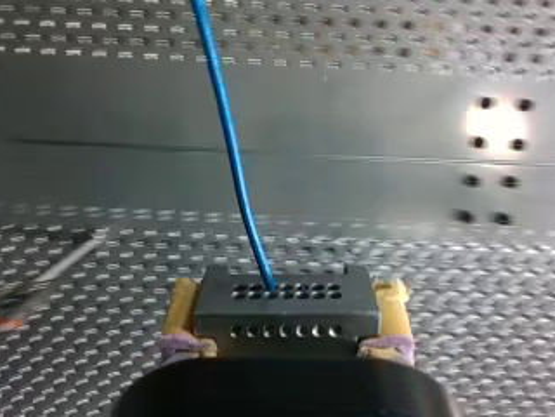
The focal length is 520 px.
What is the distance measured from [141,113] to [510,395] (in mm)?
392

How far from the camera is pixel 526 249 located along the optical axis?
42.5 cm

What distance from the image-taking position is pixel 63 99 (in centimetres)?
40.2

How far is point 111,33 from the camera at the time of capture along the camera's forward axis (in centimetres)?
39.4

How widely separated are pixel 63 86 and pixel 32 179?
0.078 meters

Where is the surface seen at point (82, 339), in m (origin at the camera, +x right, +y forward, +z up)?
(-0.167, 0.448, -0.112)

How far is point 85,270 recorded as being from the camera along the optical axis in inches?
17.07

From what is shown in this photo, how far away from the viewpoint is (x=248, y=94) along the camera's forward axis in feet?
1.314

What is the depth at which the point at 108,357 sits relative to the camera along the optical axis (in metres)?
0.450

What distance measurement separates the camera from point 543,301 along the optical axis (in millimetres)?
435

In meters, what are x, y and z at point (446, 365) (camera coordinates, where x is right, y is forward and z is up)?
(0.147, 0.449, -0.136)

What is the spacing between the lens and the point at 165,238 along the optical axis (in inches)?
16.69

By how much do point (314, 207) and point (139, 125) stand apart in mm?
150

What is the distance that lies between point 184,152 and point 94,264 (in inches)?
4.81
